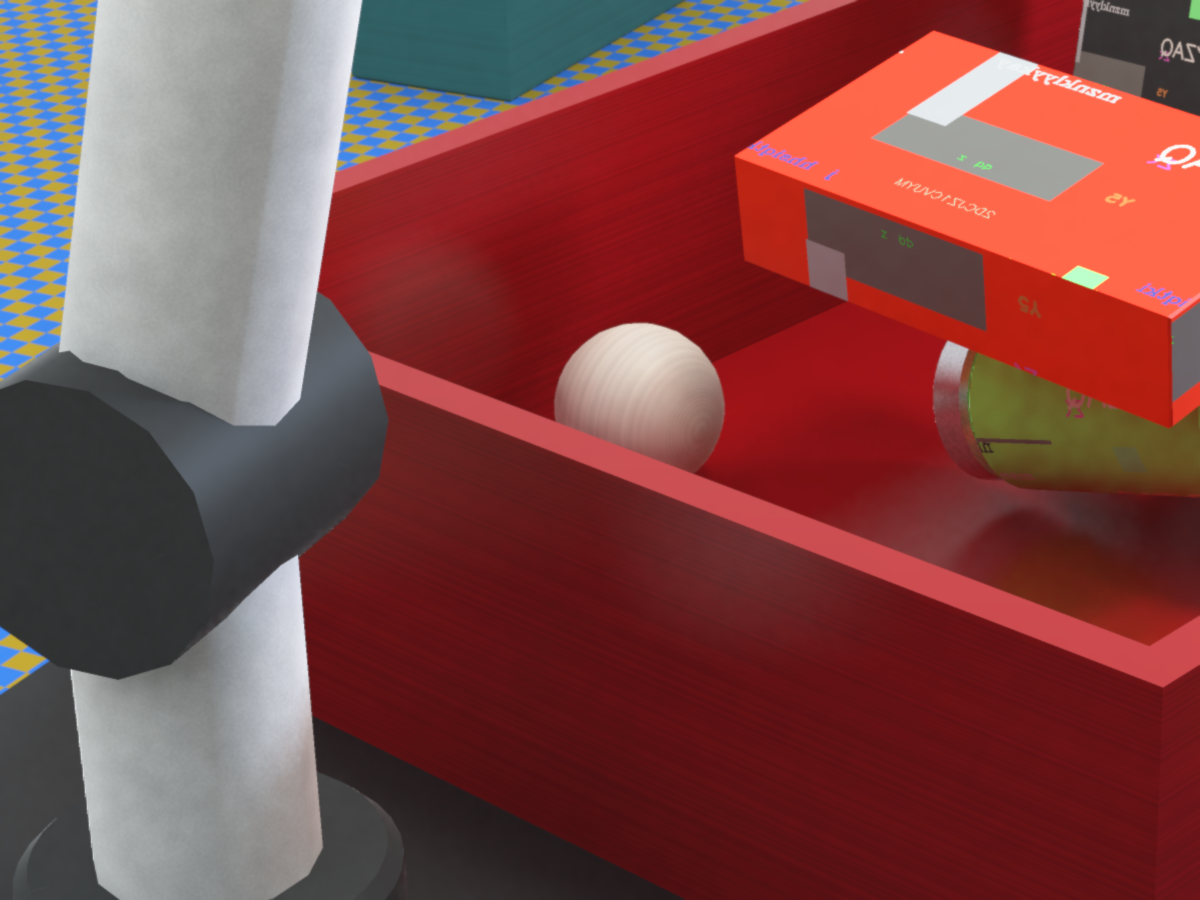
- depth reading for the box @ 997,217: 98.9 cm
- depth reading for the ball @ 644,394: 108.2 cm
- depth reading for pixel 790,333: 123.5 cm
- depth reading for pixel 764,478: 112.3 cm
